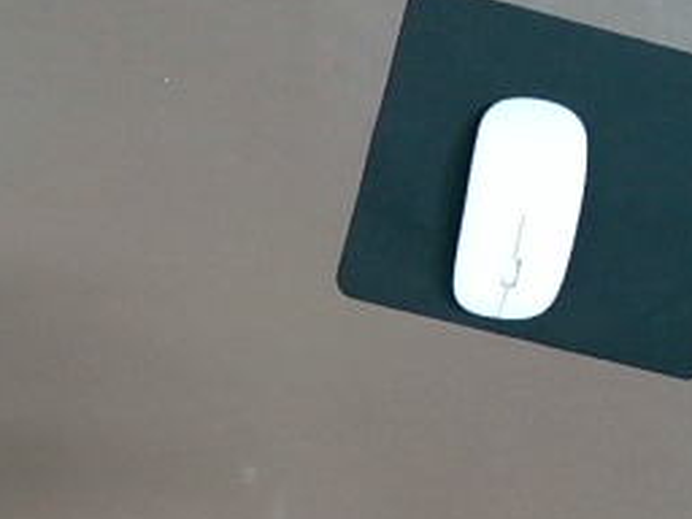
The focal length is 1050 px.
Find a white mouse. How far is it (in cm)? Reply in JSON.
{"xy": [528, 160], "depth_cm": 51.7}
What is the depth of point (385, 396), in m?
0.568
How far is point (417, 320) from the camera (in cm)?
55.8
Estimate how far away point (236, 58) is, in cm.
52.5
